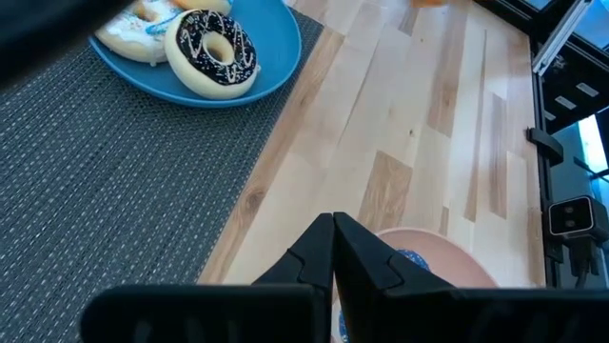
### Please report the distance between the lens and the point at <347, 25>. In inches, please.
16.4 inches

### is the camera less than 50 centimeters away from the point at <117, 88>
Yep

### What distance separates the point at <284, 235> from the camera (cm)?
26.2 centimeters

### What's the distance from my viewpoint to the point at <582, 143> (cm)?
216.1 centimeters

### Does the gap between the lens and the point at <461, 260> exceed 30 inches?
Nope

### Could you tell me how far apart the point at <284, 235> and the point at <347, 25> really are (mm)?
307 millimeters

